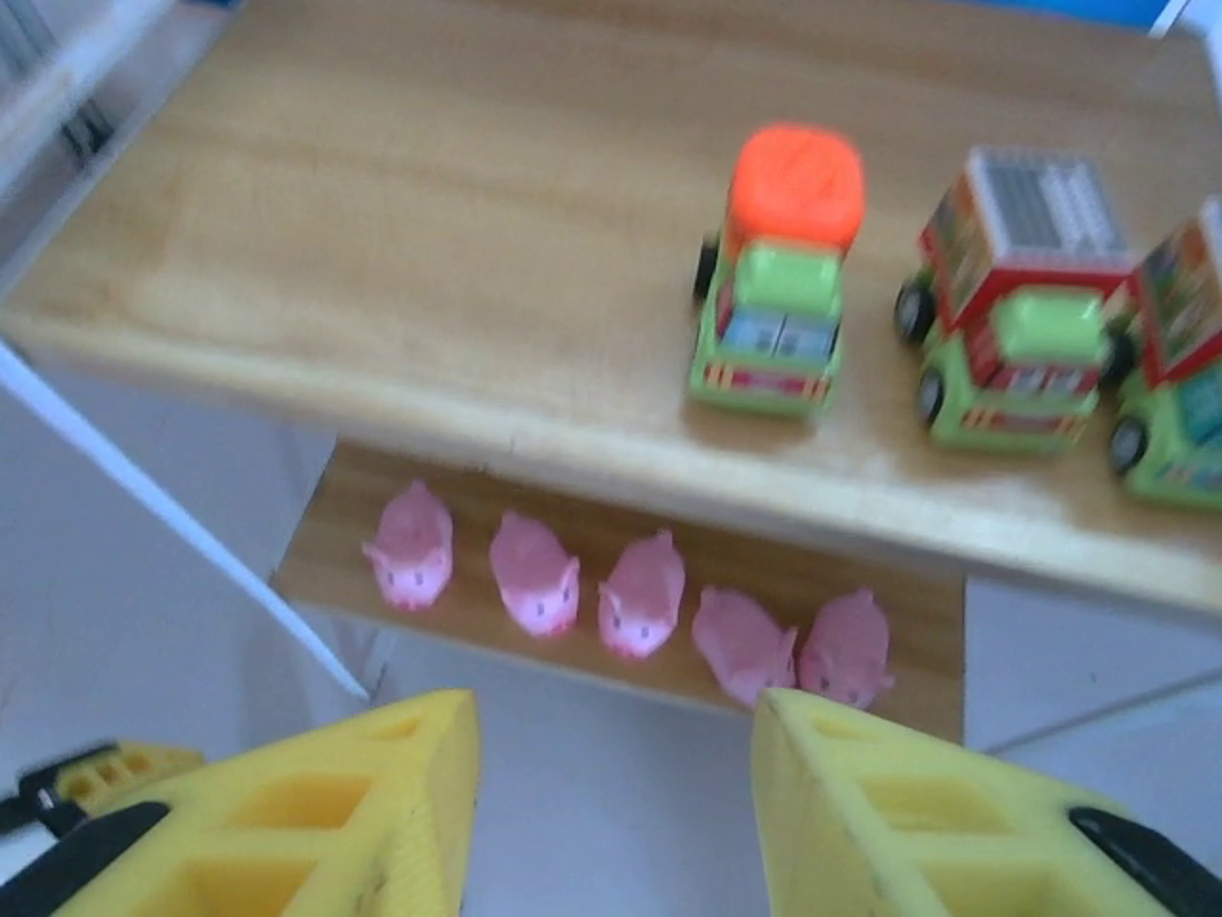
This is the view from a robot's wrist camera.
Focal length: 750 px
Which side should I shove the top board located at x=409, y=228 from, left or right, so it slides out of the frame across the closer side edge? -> right
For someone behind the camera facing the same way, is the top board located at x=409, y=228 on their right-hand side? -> no
